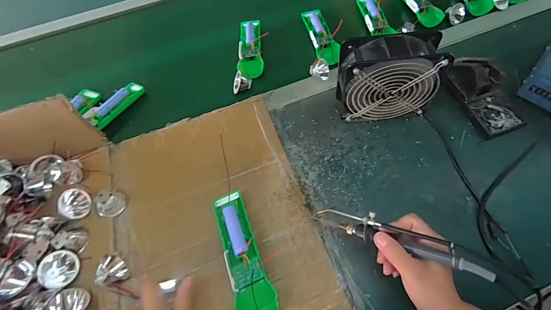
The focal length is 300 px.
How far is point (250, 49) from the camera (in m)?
0.633
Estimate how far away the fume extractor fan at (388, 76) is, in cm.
48.9
